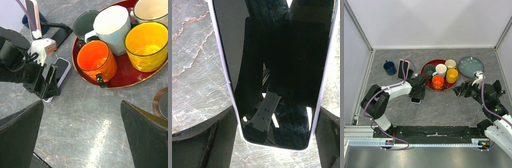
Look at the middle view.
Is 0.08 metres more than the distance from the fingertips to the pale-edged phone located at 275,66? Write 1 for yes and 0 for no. 1
